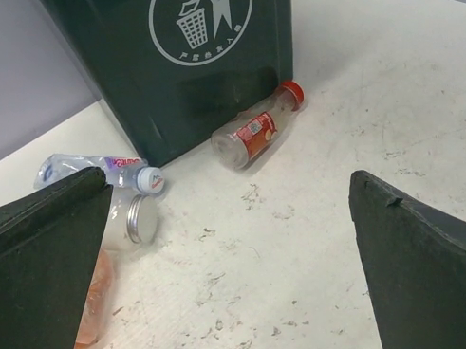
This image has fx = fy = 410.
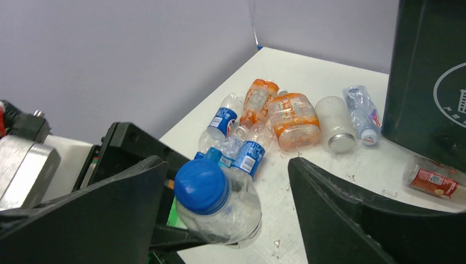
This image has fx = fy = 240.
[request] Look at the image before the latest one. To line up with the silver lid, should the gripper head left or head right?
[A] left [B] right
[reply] A
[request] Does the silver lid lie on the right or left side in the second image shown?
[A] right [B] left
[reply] A
